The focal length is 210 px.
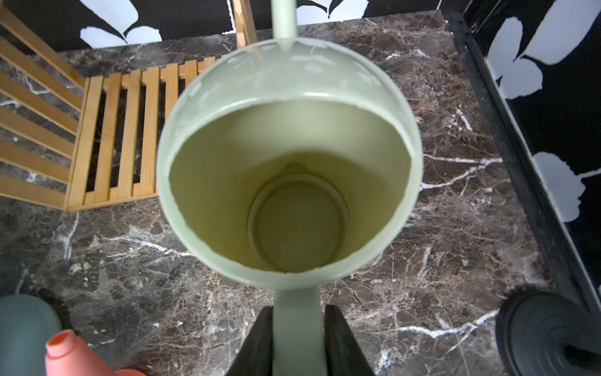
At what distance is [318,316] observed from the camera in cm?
7.6

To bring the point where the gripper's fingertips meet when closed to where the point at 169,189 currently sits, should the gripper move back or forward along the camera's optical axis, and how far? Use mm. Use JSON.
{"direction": "back", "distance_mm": 27}

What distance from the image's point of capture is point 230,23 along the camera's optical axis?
1.302ft

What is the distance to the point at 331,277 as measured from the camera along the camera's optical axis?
2.73 inches

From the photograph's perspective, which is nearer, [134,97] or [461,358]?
[461,358]

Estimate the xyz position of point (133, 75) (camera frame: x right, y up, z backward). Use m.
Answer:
(-0.271, 0.180, -0.347)

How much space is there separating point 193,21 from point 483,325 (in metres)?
0.620

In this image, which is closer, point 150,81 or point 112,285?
point 112,285

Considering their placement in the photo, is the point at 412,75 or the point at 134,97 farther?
the point at 412,75

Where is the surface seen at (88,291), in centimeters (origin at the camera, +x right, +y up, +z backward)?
(-27.2, -11.9, -27.3)

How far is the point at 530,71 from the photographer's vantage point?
351mm

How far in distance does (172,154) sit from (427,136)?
0.358 meters

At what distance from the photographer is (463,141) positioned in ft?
1.052

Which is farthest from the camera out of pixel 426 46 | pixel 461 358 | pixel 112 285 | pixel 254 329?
pixel 426 46

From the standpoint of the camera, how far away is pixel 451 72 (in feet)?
1.173

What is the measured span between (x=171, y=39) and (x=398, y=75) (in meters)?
0.432

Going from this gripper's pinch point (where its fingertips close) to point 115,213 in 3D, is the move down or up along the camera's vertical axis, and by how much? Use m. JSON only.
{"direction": "up", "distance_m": 0.023}

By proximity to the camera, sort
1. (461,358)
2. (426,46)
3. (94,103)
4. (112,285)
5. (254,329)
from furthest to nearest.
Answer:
(426,46)
(94,103)
(112,285)
(461,358)
(254,329)

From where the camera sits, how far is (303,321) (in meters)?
0.075

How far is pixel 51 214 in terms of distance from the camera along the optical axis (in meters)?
0.304

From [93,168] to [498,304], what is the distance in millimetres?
575

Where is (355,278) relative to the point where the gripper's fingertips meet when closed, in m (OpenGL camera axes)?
(0.073, -0.051, -0.174)

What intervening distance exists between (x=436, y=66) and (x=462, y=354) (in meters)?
0.399

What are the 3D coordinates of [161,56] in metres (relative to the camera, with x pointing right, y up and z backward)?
(-0.249, 0.233, -0.384)

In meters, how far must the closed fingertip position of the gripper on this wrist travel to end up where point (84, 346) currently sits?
0.212

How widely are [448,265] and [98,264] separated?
462mm

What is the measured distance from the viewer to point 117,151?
320 mm
